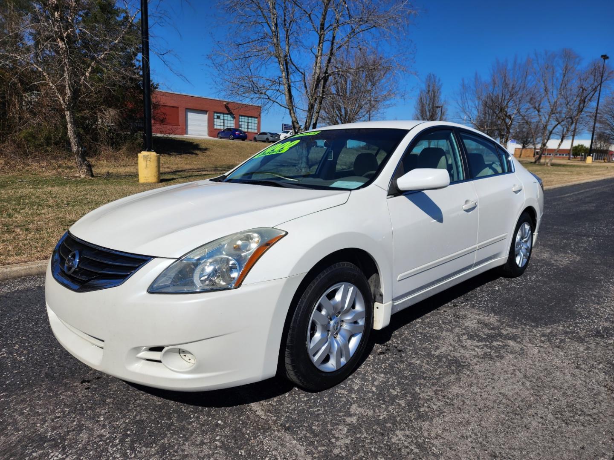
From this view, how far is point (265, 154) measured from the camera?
13.3 ft

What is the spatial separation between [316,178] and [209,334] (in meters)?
1.61

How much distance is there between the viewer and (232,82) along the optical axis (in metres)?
11.9

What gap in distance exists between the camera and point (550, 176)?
74.3ft

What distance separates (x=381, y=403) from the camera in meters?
2.50

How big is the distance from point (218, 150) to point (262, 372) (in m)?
25.8

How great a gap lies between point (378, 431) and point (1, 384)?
2.18 metres

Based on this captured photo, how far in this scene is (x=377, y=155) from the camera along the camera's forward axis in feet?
10.8

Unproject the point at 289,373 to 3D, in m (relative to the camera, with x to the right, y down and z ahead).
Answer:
(-0.09, 0.77, 2.42)

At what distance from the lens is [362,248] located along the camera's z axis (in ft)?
8.72

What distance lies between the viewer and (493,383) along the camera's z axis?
2.72m

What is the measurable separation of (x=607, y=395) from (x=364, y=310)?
4.79 ft

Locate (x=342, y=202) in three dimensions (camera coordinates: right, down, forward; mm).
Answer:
(210, -167, 2707)

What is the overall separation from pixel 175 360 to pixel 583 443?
1996 millimetres

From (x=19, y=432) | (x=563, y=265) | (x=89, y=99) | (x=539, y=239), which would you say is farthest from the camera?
(x=89, y=99)

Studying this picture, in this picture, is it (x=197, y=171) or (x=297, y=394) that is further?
(x=197, y=171)

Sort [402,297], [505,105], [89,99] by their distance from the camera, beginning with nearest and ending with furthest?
[402,297] < [89,99] < [505,105]

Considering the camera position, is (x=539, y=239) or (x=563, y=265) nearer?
(x=563, y=265)

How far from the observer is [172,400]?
2.52m

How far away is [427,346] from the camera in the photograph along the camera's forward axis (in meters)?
3.23

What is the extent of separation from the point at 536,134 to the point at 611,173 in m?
16.2

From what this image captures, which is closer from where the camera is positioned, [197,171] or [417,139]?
[417,139]

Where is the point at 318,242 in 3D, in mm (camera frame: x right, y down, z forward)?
(59, 68, 2379)
